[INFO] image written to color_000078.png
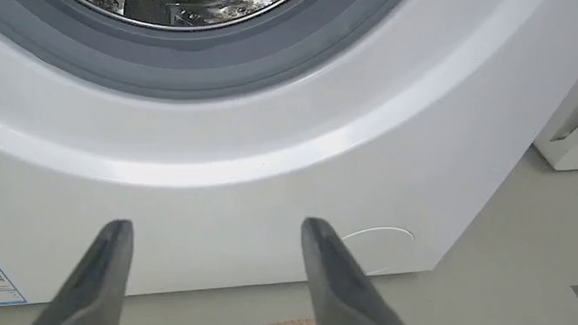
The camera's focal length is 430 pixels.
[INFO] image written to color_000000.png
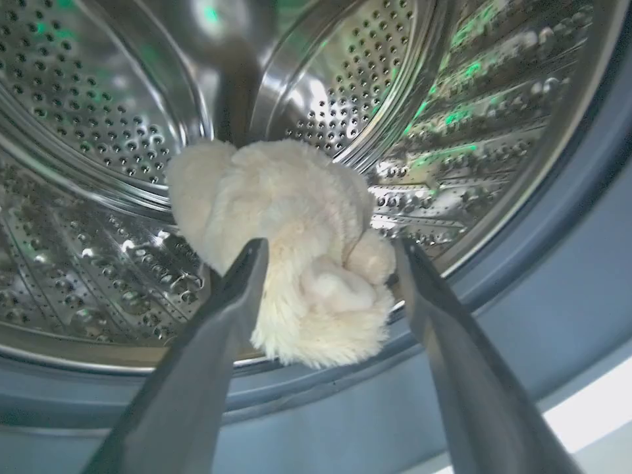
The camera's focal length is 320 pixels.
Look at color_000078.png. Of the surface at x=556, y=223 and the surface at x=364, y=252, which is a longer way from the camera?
surface at x=556, y=223
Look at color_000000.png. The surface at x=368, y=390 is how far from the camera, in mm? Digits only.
195
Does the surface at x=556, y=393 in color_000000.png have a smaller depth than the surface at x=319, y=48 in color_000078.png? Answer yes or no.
Yes
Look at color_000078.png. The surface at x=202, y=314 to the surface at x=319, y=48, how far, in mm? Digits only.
367
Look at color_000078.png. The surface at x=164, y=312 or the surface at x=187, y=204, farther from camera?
surface at x=164, y=312
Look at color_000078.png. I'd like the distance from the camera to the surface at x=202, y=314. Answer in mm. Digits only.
527
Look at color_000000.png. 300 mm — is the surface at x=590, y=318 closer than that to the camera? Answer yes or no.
Yes
